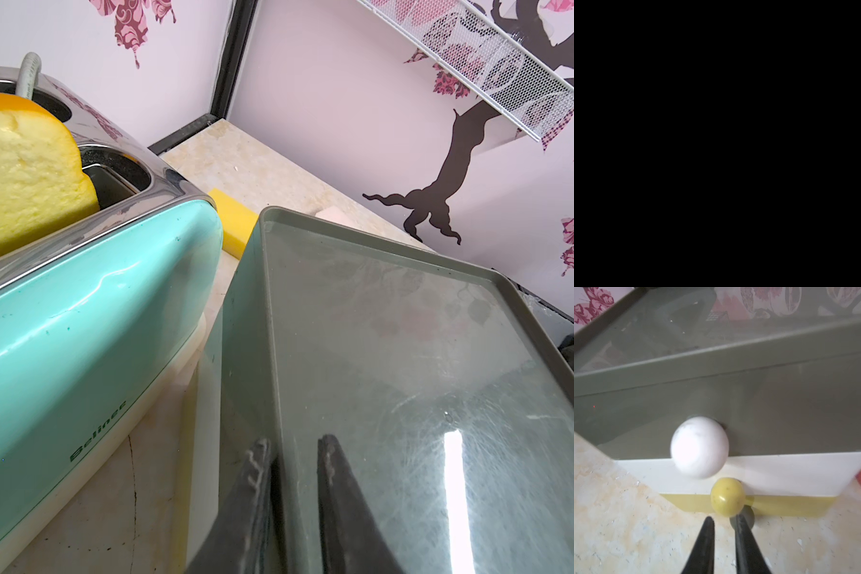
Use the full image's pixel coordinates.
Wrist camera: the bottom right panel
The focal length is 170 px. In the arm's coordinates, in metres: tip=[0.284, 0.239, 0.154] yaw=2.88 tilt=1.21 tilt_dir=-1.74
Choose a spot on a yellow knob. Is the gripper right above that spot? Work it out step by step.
Yellow knob: pixel (727, 500)
Going straight down, the gripper lands at: (755, 560)
Error right in the image ≈ -0.004 m
Error up in the image ≈ 0.022 m
Image right, in the arm's axes = (cos(yaw), sin(yaw)) = (cos(2.88), sin(2.88)) = (-0.966, 0.259)
Image up, in the arm's axes = (-sin(yaw), cos(yaw)) = (-0.259, -0.966)
Move = error right · image right + error up · image up = -0.004 · (-0.966, 0.259) + 0.022 · (-0.259, -0.966) = (-0.002, -0.022) m
New position = tip + move = (0.284, 0.239) + (-0.002, -0.022) = (0.282, 0.217) m
Length of the move = √((-0.002)² + (-0.022)²) = 0.022 m
Lined up (within 0.02 m)? 0.022 ≥ 0.02, so no
